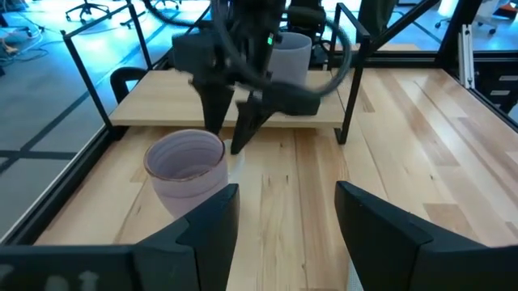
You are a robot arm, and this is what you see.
To line up with the lavender mug, the gripper must shift left.
Distance from the fingertips to the pale handle: 30.1 centimetres.
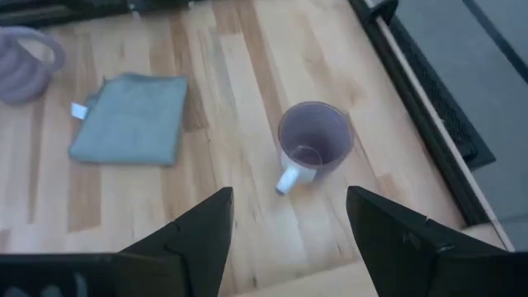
To line up with the ribbed lavender mug at (316, 139), the gripper must shift right.
Distance from the fingertips to the handle at (290, 176): 19.6 centimetres.
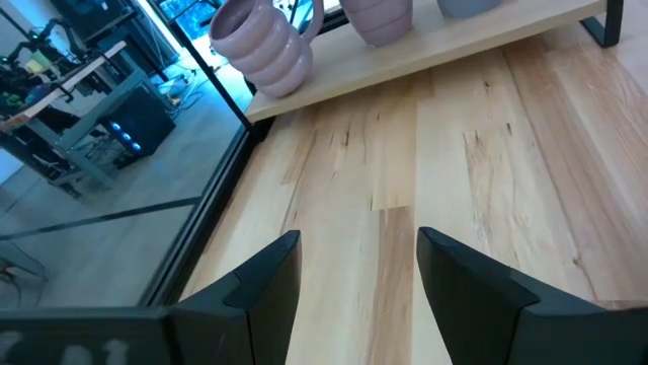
To line up with the ribbed lavender mug at (264, 47), the gripper must shift left.
Distance from the fingertips to the handle at (314, 28): 35.5 centimetres.
